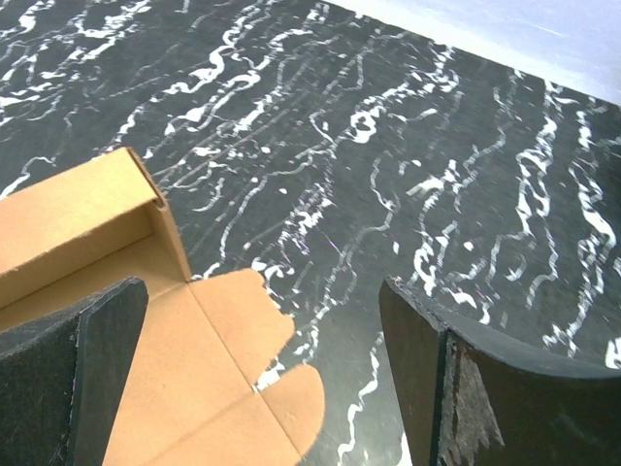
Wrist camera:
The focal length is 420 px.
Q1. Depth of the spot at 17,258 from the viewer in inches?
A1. 7.6 inches, roughly.

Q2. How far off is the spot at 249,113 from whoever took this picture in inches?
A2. I'd estimate 15.7 inches.

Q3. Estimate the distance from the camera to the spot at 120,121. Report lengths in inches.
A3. Roughly 14.8 inches from the viewpoint.

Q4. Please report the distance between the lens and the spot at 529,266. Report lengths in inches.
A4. Depth: 13.3 inches.

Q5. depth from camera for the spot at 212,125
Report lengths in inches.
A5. 15.2 inches or so.

